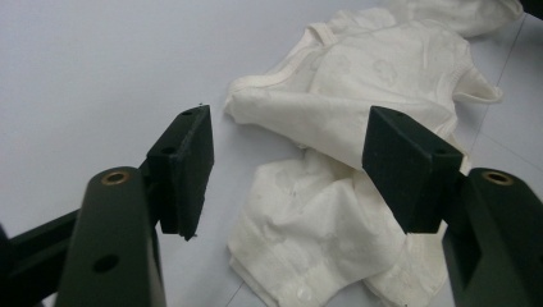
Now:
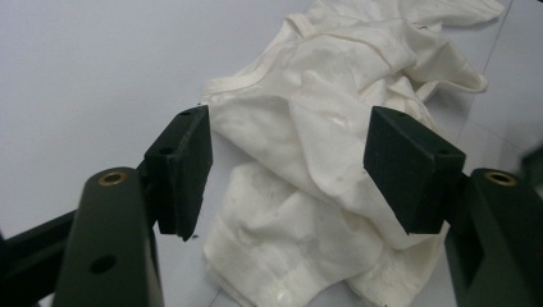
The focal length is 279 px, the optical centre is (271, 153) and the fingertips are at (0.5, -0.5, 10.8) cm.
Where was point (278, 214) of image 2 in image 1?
[302, 211]
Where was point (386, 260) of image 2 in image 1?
[405, 260]
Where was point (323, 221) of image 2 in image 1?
[344, 220]
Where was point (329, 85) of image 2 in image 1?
[351, 87]
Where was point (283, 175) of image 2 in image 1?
[307, 175]
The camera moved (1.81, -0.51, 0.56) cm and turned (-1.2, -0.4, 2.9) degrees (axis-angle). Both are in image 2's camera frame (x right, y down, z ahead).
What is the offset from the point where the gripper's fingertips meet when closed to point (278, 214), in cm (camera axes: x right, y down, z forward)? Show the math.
In image 1: (302, 211)
Lens distortion: small
Without the rotation = (302, 211) rotated by (1.2, 0.4, -2.9) degrees = (307, 203)
Parallax in x = 307 - 278 = 29 px
Pixels from centre = 307 - 271 = 36 px
Depth = (focal length * move right - pixels from centre * move ahead) / parallax = (279 * 1.81 - 36 * 0.56) / 29 = (504.99 - 20.16) / 29 = 484.83 / 29 = 16.7 cm
Right of the camera = (x - centre x) * depth / focal length = (278 - 271) * 16.7 / 279 = 0.4 cm
Down from the camera = (y - centre y) * depth / focal length = (214 - 153) * 16.7 / 279 = 3.7 cm
From the fingertips = (right, down, depth) - fingertips = (0.4, 3.7, 16.7) - (0.5, -0.5, 10.8) = (-0.1, 4.2, 5.9) cm
Between the fingers? no
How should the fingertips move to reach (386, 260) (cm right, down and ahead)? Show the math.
In image 1: (405, 260)
Lens distortion: small
Without the rotation = (405, 260) rotated by (1.2, 0.4, -2.9) degrees = (411, 247)
Parallax in x = 411 - 386 = 25 px
Pixels from centre = 411 - 271 = 140 px
Depth = (focal length * move right - pixels from centre * move ahead) / parallax = (279 * 1.81 - 140 * 0.56) / 25 = (504.99 - 78.4) / 25 = 426.59 / 25 = 17.1 cm
Right of the camera = (x - centre x) * depth / focal length = (386 - 271) * 17.1 / 279 = 7.0 cm
Down from the camera = (y - centre y) * depth / focal length = (260 - 153) * 17.1 / 279 = 6.6 cm
From the fingertips = (right, down, depth) - fingertips = (7.0, 6.6, 17.1) - (0.5, -0.5, 10.8) = (6.5, 7.1, 6.3) cm
Between the fingers? no
